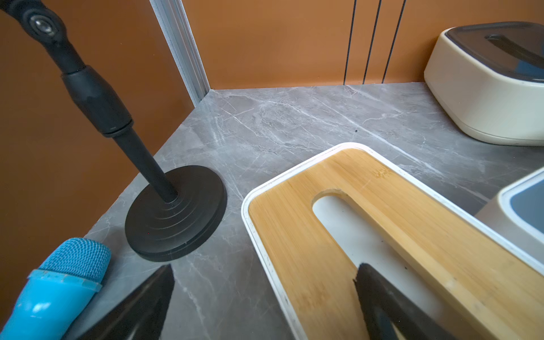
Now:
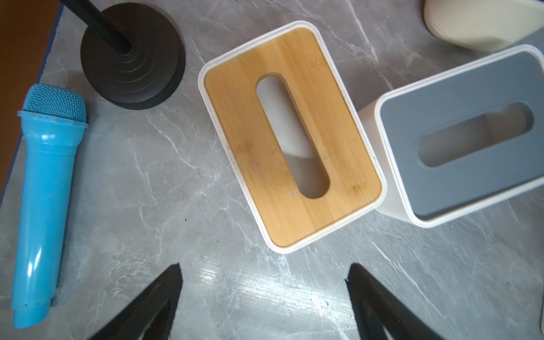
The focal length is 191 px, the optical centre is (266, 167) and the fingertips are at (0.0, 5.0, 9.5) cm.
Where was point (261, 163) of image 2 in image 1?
[348, 327]
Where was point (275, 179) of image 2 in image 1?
out of view
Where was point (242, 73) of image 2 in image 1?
[293, 195]
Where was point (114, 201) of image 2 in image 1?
out of view
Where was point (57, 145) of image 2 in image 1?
[46, 320]
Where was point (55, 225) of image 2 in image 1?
out of view
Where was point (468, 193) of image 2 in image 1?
out of view
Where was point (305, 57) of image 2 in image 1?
[363, 170]
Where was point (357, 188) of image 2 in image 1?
out of view
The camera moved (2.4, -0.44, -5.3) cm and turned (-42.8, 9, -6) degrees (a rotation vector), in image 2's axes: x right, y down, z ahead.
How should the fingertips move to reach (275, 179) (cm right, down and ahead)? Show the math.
In image 1: out of view, so can't triangulate
Depth ~ 17.5 cm
Right of the camera = (x - centre x) * depth / focal length = (275 - 266) * 17.5 / 191 = 0.8 cm
Down from the camera = (y - centre y) * depth / focal length = (179 - 167) * 17.5 / 191 = 1.1 cm
From the fingertips = (right, down, depth) - fingertips = (0.8, 1.1, 17.5) - (0.0, 5.0, 9.5) = (0.8, -3.9, 8.0) cm
Would the fingertips close on that exact spot? no
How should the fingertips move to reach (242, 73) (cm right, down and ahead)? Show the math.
In image 1: (293, 195)
Lens distortion: small, but non-square pixels can throw off triangulation
Depth ~ 17.9 cm
Right of the camera ~ -2.2 cm
Down from the camera ~ -8.2 cm
From the fingertips = (right, down, depth) - fingertips = (-2.2, -8.2, 17.9) - (0.0, 5.0, 9.5) = (-2.2, -13.2, 8.4) cm
Would the fingertips close on that exact spot? no
